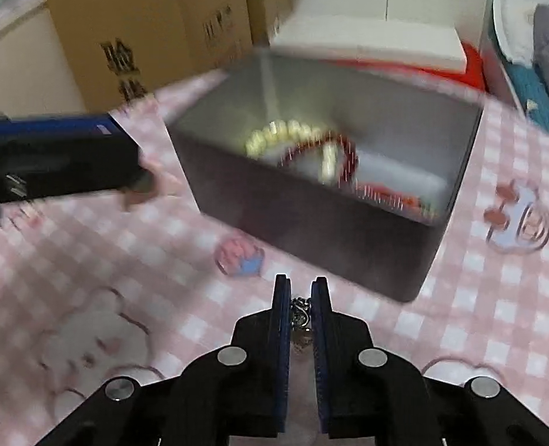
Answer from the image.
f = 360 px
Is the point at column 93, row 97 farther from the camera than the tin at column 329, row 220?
yes
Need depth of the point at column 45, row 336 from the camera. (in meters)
about 0.175 meters
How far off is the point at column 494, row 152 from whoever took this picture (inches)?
about 8.9 inches
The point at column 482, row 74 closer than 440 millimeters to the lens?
no
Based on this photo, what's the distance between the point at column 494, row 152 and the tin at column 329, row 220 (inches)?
about 6.4 inches
